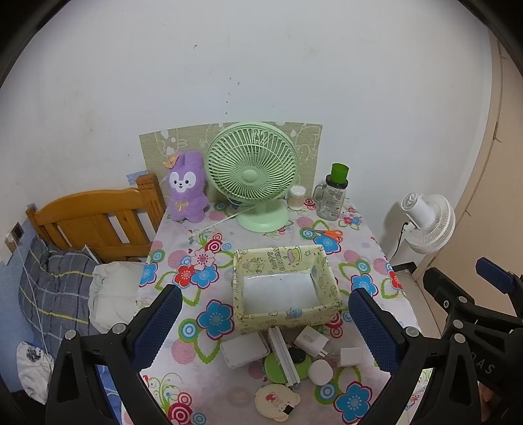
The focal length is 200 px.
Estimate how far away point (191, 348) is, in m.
0.35
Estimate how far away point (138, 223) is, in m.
0.71
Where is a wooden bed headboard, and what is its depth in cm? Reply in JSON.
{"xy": [95, 216], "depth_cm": 63.5}
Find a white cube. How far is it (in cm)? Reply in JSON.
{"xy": [350, 356], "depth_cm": 31.1}
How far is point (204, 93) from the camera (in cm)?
46.6
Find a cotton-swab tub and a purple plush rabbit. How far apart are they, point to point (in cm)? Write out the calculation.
Cotton-swab tub: pixel (296, 198), depth ≈ 65.6 cm
Purple plush rabbit: pixel (186, 190), depth ≈ 57.0 cm
Gap across the image ≈ 34.4 cm
Depth gap = 65.6 - 57.0 = 8.6 cm
Distance = sqrt(gap across the image^2 + depth gap^2) = sqrt(34.4^2 + 8.6^2) = 35.5 cm
